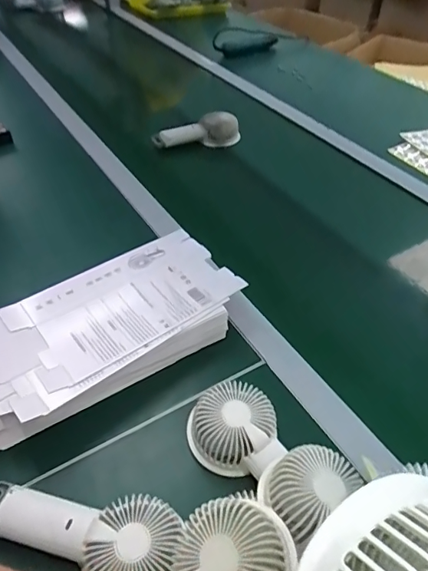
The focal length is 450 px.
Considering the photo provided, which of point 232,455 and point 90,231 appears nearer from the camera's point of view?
point 232,455

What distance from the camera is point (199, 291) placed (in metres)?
0.55

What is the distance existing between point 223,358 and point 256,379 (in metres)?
0.05

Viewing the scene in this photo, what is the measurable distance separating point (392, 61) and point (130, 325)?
1.56 m

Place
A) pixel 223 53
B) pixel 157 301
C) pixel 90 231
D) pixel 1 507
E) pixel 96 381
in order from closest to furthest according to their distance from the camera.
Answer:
pixel 1 507 → pixel 96 381 → pixel 157 301 → pixel 223 53 → pixel 90 231

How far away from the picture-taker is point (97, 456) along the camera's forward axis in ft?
1.49

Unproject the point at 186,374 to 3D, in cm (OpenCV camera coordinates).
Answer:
(-3.3, 10.4, 53.0)

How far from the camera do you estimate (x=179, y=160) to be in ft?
3.11

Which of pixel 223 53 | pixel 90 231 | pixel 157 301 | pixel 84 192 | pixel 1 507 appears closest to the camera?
pixel 1 507

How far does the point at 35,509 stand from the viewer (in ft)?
1.27

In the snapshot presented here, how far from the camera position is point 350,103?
1557 millimetres

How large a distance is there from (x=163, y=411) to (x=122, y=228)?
3.480 ft

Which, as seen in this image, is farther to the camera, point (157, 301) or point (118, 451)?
point (157, 301)

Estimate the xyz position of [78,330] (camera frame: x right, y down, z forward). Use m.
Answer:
(-0.151, 0.050, 0.505)

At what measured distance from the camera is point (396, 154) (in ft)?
2.88

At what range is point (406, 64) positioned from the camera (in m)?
1.59

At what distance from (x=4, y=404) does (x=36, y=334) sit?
88mm

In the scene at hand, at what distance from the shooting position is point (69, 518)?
0.38m

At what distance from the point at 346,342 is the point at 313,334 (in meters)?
0.07

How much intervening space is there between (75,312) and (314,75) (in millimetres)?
1219

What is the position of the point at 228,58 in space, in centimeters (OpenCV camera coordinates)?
(3.9, -58.4, 116.9)

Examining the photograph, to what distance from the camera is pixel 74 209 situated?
4.392 ft

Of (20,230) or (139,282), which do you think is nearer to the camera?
(139,282)
